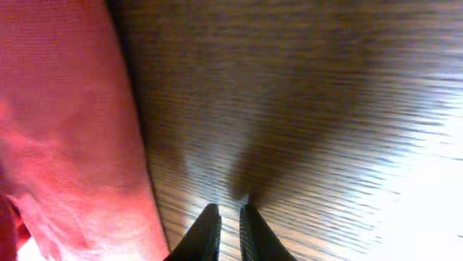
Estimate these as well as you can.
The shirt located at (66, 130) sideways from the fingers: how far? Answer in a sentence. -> With respect to the gripper tips, the lateral displacement of the shirt located at (66, 130) is 6.4cm left.
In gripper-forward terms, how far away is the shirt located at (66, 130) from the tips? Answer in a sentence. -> Counting only the direction the gripper points, the shirt located at (66, 130) is ahead of the jaw tips by 1.1cm.
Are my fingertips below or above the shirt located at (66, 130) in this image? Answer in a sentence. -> In the image, the fingertips are below the shirt located at (66, 130).
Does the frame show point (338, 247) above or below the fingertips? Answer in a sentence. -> In the frame, point (338, 247) is below the fingertips.
